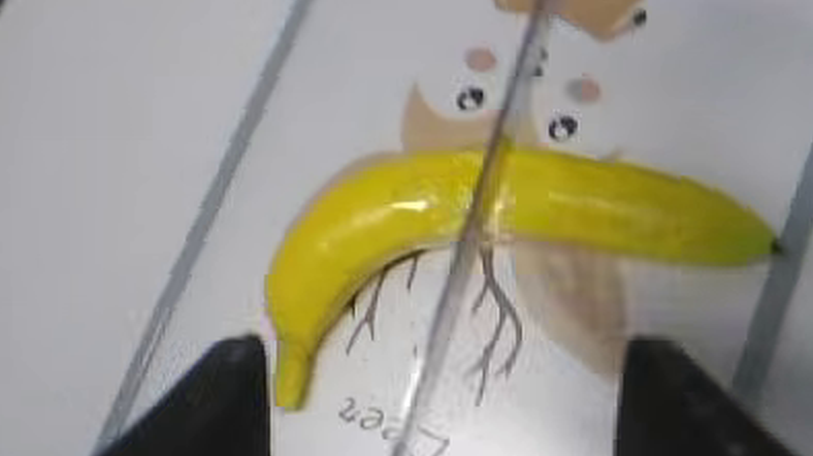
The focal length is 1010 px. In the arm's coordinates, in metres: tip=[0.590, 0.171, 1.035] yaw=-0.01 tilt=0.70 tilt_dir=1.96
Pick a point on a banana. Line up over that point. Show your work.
Banana: pixel (397, 207)
Where the gripper would land: (659, 433)
Offset right in the image ≈ -0.086 m
Offset up in the image ≈ 0.077 m
Image right, in the arm's axes = (cos(yaw), sin(yaw)) = (cos(-0.01), sin(-0.01)) = (1.000, -0.010)
Image up, in the arm's axes = (-sin(yaw), cos(yaw)) = (0.010, 1.000)
Move = offset right × image right + offset up × image up = -0.086 × (1.000, -0.010) + 0.077 × (0.010, 1.000) = (-0.085, 0.078) m
Target = tip + move = (0.590, 0.171) + (-0.085, 0.078) = (0.505, 0.249) m
Distance to move = √((-0.085)² + 0.078²) = 0.115 m
Lined up already (within 0.02 m)? 0.115 ≥ 0.02, so no
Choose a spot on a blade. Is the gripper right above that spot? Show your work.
Blade: pixel (506, 135)
Where the gripper would land: (659, 433)
Offset right in the image ≈ -0.052 m
Offset up in the image ≈ 0.110 m
Image right, in the arm's axes = (cos(yaw), sin(yaw)) = (cos(-0.01), sin(-0.01)) = (1.000, -0.010)
Image up, in the arm's axes = (-sin(yaw), cos(yaw)) = (0.010, 1.000)
Move = offset right × image right + offset up × image up = -0.052 × (1.000, -0.010) + 0.110 × (0.010, 1.000) = (-0.051, 0.111) m
Target = tip + move = (0.590, 0.171) + (-0.051, 0.111) = (0.539, 0.282) m
Distance to move = √((-0.051)² + 0.111²) = 0.122 m
Lined up (within 0.02 m)? 0.122 ≥ 0.02, so no
